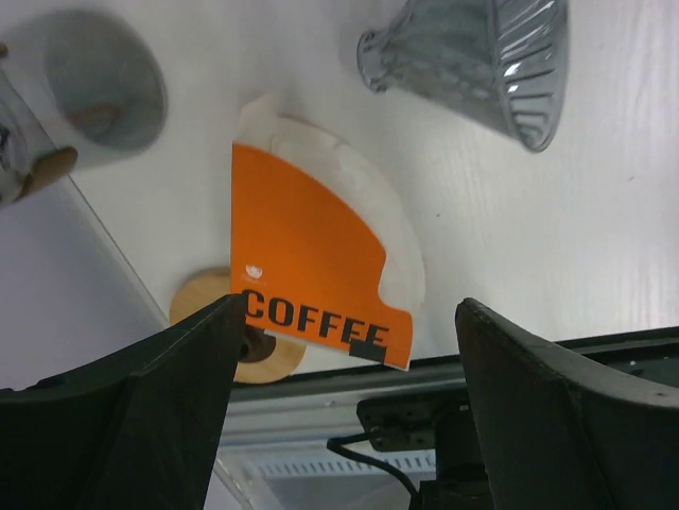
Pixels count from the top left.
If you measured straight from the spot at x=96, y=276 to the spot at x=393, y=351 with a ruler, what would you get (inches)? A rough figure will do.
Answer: 11 in
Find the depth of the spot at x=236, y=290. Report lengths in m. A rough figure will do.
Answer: 0.27 m
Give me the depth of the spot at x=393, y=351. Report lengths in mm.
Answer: 270 mm
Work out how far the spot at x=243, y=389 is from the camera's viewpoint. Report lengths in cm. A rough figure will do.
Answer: 42 cm
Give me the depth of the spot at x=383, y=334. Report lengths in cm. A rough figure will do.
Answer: 26 cm
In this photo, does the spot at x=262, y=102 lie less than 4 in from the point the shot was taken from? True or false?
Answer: false
